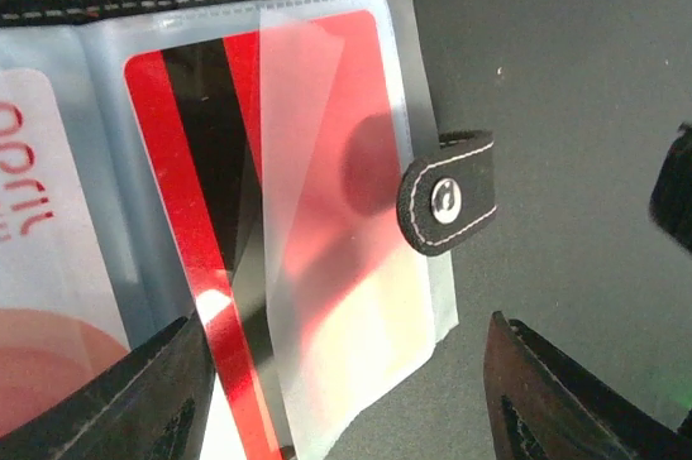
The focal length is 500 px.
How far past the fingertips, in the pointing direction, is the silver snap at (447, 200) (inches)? Estimated 0.8 inches.
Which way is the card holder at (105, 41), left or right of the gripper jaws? From what I can see, left.
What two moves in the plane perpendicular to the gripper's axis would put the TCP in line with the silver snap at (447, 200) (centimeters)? Go 2.0 centimeters to the right and 2.0 centimeters up.
